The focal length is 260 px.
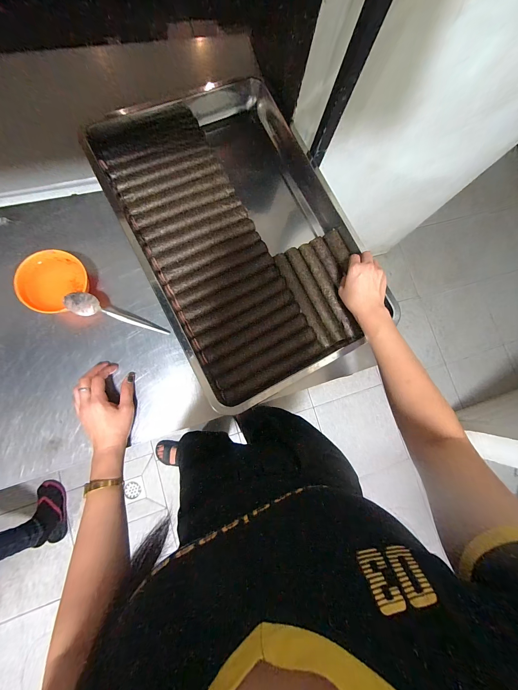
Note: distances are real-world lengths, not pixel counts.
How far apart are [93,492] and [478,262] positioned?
6.668 feet

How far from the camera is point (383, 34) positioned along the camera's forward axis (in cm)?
41.6

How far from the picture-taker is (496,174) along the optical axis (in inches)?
55.58

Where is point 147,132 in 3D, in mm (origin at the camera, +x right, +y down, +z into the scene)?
(-213, -406, 492)

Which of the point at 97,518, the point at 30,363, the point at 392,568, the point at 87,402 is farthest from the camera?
the point at 30,363

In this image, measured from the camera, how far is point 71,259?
0.444 metres

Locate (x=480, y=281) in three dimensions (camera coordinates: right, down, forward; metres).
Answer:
(1.312, -0.378, 1.530)

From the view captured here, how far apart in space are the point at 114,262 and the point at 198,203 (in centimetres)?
19.6

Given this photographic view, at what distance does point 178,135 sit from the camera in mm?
506

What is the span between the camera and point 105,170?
473 millimetres

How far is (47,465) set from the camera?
0.423 metres

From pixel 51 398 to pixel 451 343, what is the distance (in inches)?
69.54

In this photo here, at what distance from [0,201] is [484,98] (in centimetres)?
106.5

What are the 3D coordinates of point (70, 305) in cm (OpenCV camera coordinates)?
(-30.4, -6.4, 41.7)

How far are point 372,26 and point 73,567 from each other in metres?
0.791

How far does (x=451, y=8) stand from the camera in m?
0.418

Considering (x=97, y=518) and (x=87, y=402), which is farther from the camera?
(x=87, y=402)

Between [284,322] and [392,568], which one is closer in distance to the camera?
[392,568]

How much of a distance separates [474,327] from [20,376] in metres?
1.913

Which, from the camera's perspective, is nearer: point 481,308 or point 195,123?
point 195,123

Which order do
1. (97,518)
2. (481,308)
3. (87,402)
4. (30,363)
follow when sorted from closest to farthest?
(97,518) → (87,402) → (30,363) → (481,308)

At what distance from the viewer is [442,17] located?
42.6cm

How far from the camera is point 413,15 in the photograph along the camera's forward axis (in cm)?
40.9
